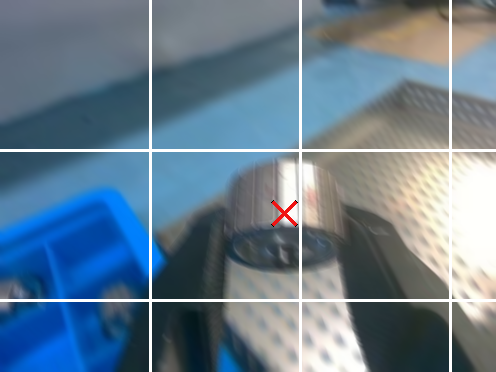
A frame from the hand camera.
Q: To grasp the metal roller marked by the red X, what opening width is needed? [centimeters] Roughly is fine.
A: I'd put it at 4 centimetres.
